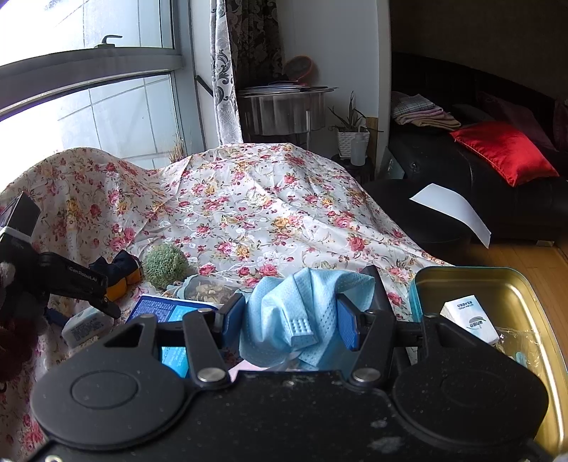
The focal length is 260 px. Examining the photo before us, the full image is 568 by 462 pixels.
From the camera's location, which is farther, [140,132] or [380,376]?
[140,132]

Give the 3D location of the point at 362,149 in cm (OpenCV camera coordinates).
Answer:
(27.4, -32.6, 95.6)

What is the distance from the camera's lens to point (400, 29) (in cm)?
152.9

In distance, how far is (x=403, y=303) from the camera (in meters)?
0.297

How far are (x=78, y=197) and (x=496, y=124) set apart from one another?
4.726 ft

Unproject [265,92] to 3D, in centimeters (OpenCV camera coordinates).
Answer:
(-8.1, -45.0, 75.3)

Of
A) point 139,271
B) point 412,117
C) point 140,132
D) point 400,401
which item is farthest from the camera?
point 140,132

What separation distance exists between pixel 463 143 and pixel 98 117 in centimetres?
172.8

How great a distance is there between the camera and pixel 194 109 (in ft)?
3.756

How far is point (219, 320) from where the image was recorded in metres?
0.097

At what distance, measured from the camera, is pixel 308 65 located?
0.916m

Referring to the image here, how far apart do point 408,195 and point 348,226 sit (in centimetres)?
37.3

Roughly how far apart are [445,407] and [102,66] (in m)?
0.936

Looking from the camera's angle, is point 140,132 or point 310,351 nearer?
point 310,351

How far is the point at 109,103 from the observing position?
0.995m

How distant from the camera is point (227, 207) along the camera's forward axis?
482mm

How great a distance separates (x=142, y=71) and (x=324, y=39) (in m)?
0.732

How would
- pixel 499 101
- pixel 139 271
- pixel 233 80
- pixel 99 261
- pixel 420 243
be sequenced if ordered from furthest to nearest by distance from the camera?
pixel 499 101, pixel 233 80, pixel 420 243, pixel 139 271, pixel 99 261

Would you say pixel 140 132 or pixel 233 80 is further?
pixel 140 132

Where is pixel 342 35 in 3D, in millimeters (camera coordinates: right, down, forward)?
(208, -813, 845)

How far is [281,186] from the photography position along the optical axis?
1.694 ft

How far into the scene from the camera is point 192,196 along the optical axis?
528mm

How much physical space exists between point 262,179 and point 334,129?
62.8 cm
